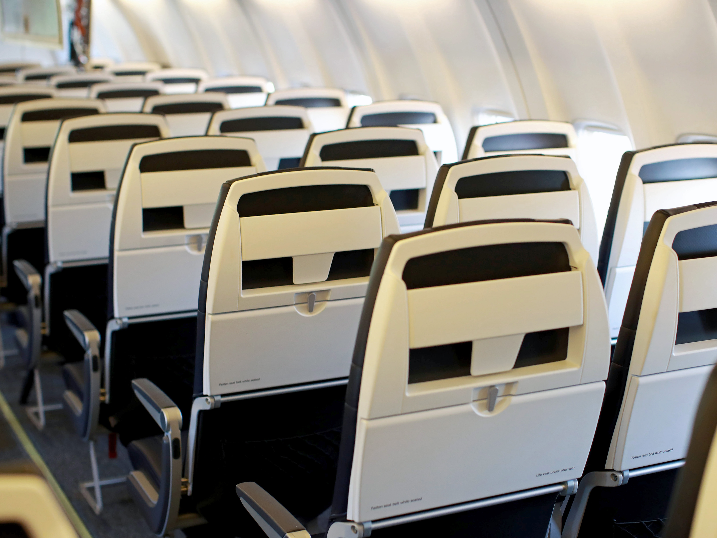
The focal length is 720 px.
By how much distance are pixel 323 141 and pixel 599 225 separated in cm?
319

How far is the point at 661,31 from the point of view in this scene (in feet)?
14.8

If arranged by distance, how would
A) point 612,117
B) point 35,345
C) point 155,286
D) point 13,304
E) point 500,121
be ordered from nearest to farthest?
point 155,286, point 35,345, point 13,304, point 612,117, point 500,121

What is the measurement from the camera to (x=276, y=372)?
218 cm

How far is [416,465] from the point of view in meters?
1.49

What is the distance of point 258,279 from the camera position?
2125mm

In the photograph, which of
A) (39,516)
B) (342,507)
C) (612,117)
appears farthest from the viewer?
(612,117)

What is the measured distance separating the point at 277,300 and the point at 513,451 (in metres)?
0.84

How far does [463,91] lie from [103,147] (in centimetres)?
465

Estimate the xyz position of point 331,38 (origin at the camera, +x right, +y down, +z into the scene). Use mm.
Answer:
(-369, -3122, 9813)

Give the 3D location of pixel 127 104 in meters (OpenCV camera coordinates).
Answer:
(-2.22, -1.58, 6.99)

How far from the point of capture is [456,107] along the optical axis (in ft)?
24.8

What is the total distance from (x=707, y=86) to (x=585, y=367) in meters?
3.44

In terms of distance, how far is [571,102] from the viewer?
583 centimetres

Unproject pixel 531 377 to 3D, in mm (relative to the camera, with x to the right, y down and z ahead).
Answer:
(371, 231, 1540)

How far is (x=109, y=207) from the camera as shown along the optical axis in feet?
11.5

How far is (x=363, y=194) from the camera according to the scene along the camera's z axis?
2.25 m

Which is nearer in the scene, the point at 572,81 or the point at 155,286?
the point at 155,286

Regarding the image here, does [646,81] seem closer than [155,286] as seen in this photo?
No

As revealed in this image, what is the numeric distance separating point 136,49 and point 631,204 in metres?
19.8

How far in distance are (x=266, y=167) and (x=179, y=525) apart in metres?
1.92

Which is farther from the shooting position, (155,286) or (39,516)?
(155,286)

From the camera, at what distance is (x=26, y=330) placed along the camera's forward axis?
407 cm
